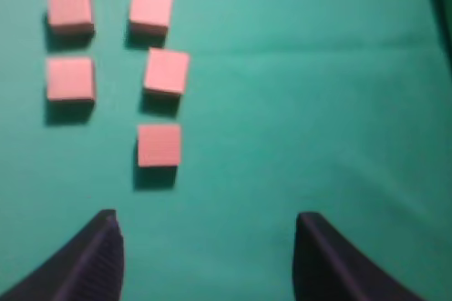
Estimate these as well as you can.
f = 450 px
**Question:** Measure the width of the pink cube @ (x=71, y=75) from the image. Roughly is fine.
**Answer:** 3 cm.

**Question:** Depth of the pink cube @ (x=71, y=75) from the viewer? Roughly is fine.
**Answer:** 31 cm.

